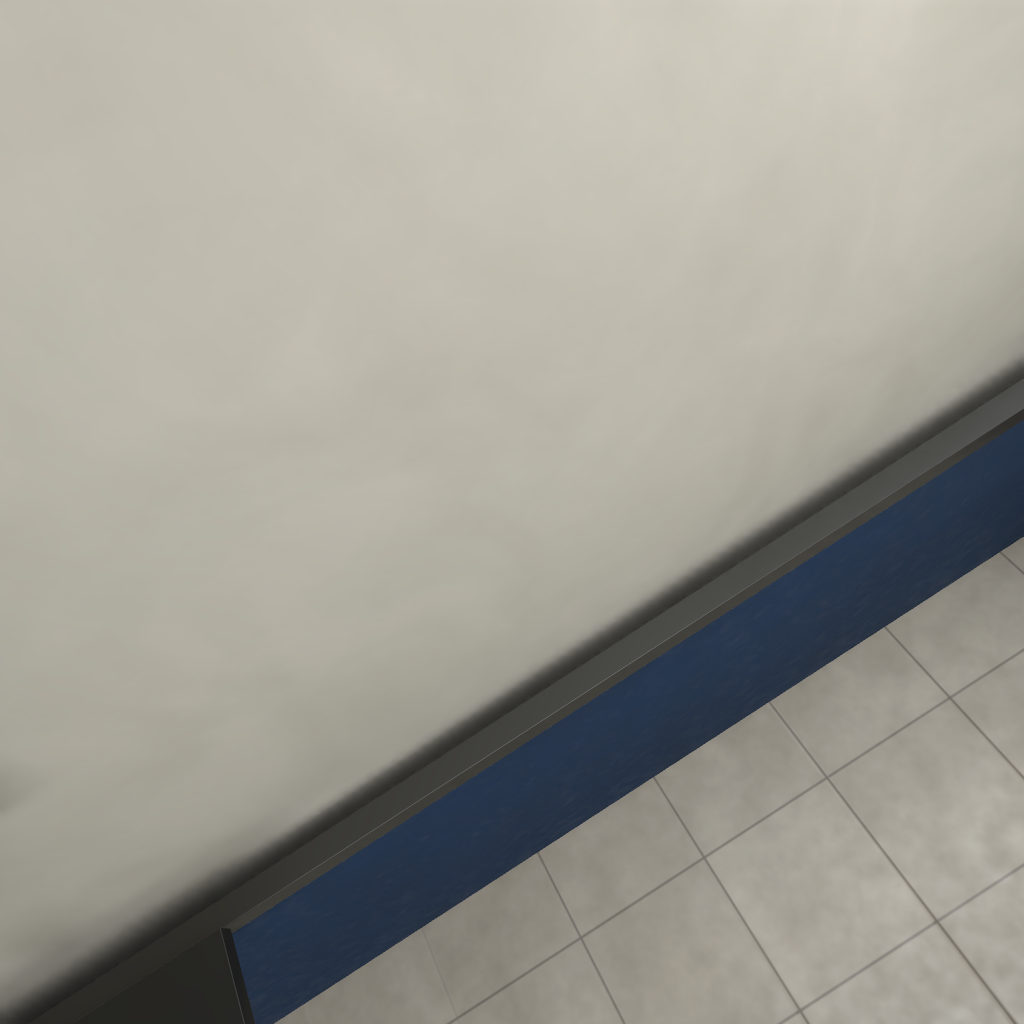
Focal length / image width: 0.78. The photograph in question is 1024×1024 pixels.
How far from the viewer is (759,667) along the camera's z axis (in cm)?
199.4

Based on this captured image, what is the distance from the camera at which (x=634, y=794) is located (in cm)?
231.6

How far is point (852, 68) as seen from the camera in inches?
33.27

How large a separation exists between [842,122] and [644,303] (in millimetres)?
287

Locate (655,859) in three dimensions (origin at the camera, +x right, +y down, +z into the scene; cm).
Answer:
(39.6, 96.0, 221.8)

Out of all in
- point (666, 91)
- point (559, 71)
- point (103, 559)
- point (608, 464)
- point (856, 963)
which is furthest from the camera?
point (856, 963)

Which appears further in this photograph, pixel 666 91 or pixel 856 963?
pixel 856 963

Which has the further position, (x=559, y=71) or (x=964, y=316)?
(x=964, y=316)

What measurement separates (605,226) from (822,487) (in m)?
0.917

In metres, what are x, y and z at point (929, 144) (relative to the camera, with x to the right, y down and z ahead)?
(0.514, -0.452, 0.989)

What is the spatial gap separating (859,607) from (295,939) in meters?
1.564

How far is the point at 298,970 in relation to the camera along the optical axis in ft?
6.591

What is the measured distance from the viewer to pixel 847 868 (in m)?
2.071

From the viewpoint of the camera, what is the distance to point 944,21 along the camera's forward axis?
858mm

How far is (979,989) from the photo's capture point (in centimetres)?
187.6

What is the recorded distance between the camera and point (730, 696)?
6.747 feet

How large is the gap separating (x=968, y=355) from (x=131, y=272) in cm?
139.0

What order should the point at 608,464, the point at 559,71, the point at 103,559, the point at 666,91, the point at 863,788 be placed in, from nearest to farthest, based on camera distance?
the point at 559,71
the point at 666,91
the point at 103,559
the point at 608,464
the point at 863,788

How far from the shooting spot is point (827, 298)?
1.121 meters

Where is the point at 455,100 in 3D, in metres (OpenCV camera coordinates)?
(-0.047, -0.343, 0.670)

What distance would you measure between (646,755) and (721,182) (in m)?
1.569

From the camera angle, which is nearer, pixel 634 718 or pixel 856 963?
pixel 634 718

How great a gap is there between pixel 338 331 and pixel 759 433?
0.773 meters
